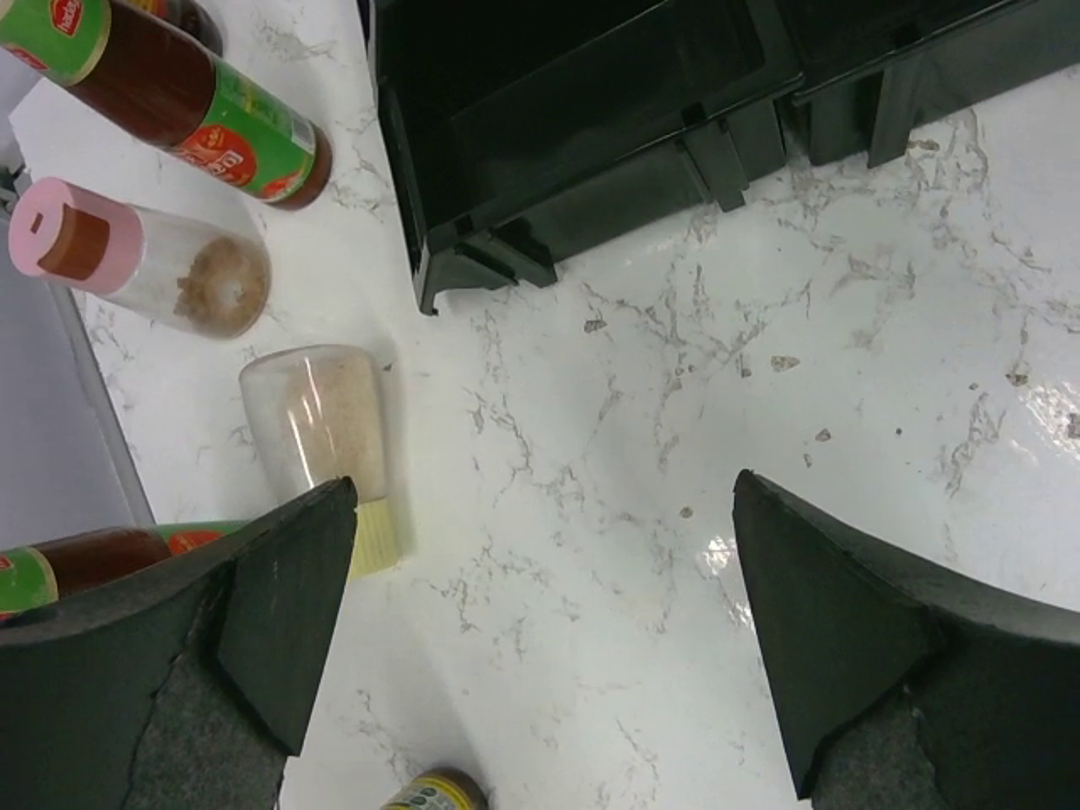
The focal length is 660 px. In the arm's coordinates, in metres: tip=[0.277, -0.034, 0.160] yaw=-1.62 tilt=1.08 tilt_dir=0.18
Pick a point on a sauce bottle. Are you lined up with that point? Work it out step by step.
Sauce bottle: pixel (125, 63)
Where the gripper would land if lowered straight down: (684, 497)
Gap right in the picture ~ -0.194 m
Gap up in the picture ~ 0.178 m
Picture right, in the arm's axes = (cos(yaw), sin(yaw)) = (cos(-1.62), sin(-1.62)) = (-0.049, -0.999)
Picture up, in the arm's axes = (-sin(yaw), cos(yaw)) = (0.999, -0.049)
Move = gap right * picture right + gap up * picture up = -0.194 * (-0.049, -0.999) + 0.178 * (0.999, -0.049) = (0.187, 0.185) m
New position = tip + move = (0.277, -0.034) + (0.187, 0.185) = (0.464, 0.151) m
Distance to move = sqrt(0.187**2 + 0.185**2) = 0.263 m
Lined up (within 0.02 m)? 0.263 >= 0.02, so no
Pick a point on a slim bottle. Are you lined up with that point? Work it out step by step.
Slim bottle: pixel (186, 274)
Where the gripper would land if lowered straight down: (684, 497)
Gap right in the picture ~ -0.241 m
Gap up in the picture ~ 0.117 m
Picture right, in the arm's axes = (cos(yaw), sin(yaw)) = (cos(-1.62), sin(-1.62)) = (-0.049, -0.999)
Picture up, in the arm's axes = (-sin(yaw), cos(yaw)) = (0.999, -0.049)
Move = gap right * picture right + gap up * picture up = -0.241 * (-0.049, -0.999) + 0.117 * (0.999, -0.049) = (0.129, 0.235) m
New position = tip + move = (0.277, -0.034) + (0.129, 0.235) = (0.406, 0.201) m
Distance to move = sqrt(0.129**2 + 0.235**2) = 0.268 m
Lined up (within 0.02 m)? 0.268 >= 0.02, so no
